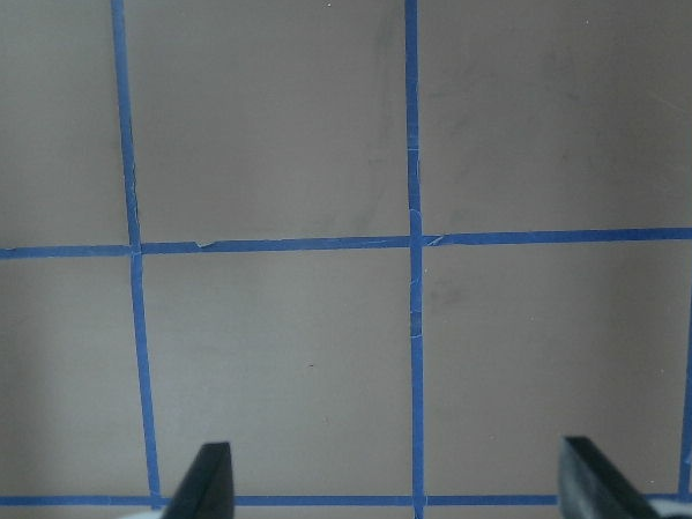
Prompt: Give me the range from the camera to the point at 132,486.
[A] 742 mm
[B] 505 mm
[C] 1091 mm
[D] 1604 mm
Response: B

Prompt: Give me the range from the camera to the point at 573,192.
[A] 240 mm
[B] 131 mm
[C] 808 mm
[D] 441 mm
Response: D

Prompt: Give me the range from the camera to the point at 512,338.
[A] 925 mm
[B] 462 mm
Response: B

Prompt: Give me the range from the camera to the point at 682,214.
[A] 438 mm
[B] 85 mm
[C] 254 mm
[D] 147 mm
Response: A

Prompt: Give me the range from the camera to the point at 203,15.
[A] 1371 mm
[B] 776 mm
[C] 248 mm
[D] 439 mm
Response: D

